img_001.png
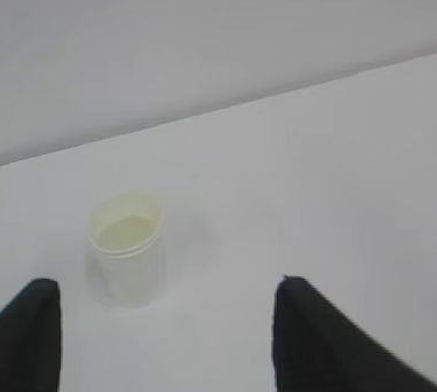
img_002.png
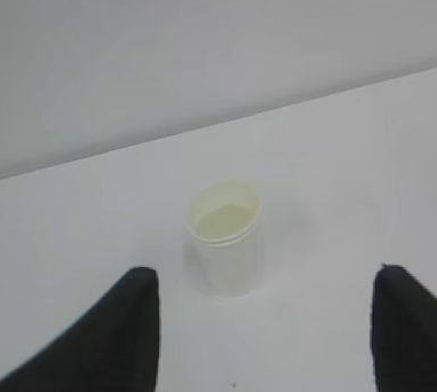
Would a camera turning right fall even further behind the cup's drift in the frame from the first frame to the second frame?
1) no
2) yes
1
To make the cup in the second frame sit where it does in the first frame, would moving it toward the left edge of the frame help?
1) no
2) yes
2
